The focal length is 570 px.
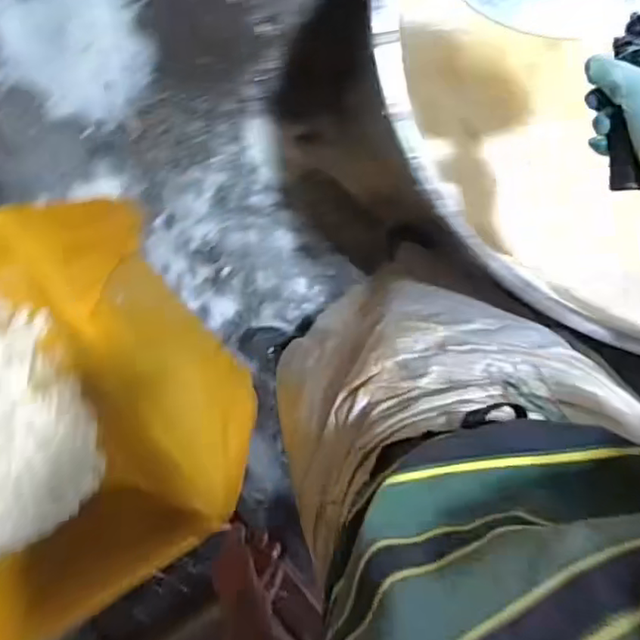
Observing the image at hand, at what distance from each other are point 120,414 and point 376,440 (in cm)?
48.0

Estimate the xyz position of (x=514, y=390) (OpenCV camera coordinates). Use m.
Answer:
(0.167, 0.056, 0.549)

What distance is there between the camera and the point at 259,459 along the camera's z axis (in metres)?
1.507

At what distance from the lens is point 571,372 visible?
617mm

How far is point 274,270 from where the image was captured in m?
1.460

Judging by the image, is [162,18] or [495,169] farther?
[162,18]

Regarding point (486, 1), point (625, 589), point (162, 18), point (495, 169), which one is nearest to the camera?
point (625, 589)

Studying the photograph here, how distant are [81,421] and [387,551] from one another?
2.276 ft

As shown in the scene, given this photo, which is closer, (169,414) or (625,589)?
(625,589)

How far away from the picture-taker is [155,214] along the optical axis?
4.687 ft

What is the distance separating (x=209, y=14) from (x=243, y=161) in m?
0.362

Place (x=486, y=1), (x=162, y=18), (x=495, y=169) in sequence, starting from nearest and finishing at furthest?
(x=486, y=1) < (x=495, y=169) < (x=162, y=18)

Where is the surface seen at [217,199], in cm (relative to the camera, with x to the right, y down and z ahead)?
(-27.1, -31.8, 142.8)

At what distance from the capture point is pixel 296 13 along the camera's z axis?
48.46 inches

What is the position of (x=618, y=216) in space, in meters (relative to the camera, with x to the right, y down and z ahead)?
(0.500, -0.187, 1.026)

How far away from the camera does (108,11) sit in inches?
51.29

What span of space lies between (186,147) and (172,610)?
1.040 m

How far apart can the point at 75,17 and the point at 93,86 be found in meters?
0.175

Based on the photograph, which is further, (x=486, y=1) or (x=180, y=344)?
(x=180, y=344)

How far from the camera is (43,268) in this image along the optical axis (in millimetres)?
776

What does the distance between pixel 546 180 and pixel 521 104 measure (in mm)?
147

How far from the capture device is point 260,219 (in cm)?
143.2

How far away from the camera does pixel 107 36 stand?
1322 mm
